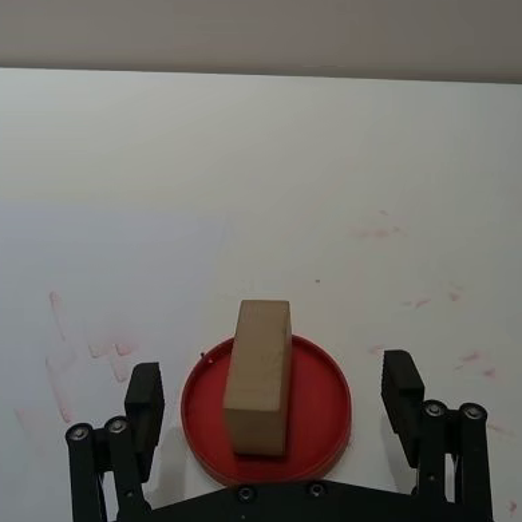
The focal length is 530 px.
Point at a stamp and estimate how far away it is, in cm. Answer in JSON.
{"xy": [257, 375], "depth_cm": 18.1}
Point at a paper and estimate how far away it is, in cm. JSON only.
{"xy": [4, 289], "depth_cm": 26.9}
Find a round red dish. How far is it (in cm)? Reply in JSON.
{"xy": [200, 403], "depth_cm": 21.0}
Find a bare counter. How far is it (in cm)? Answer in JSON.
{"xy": [432, 155], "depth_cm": 34.6}
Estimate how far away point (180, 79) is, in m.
0.427
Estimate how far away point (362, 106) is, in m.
0.393
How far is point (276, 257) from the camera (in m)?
0.283
